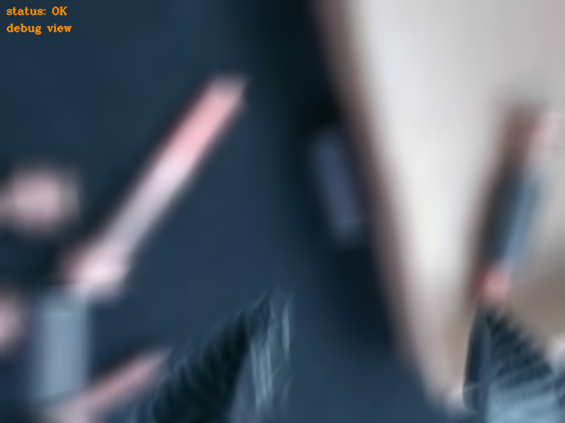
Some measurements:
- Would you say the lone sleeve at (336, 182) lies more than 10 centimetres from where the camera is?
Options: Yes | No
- Yes
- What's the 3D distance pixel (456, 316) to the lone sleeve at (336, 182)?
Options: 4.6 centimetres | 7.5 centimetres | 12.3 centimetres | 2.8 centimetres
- 7.5 centimetres
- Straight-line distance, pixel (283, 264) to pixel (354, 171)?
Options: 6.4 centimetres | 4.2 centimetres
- 4.2 centimetres
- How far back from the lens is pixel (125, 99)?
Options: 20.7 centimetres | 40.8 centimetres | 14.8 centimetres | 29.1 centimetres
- 20.7 centimetres
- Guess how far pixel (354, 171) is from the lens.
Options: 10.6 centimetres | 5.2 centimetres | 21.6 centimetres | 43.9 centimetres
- 21.6 centimetres
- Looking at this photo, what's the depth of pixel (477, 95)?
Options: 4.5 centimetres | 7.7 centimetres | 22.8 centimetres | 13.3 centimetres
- 22.8 centimetres
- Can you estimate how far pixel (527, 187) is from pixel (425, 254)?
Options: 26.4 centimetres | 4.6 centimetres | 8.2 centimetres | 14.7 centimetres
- 4.6 centimetres
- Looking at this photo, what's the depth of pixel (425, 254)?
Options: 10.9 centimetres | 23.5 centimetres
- 23.5 centimetres
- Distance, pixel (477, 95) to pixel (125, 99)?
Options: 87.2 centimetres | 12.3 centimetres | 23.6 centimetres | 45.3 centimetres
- 12.3 centimetres
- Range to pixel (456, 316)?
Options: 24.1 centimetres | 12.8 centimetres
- 24.1 centimetres
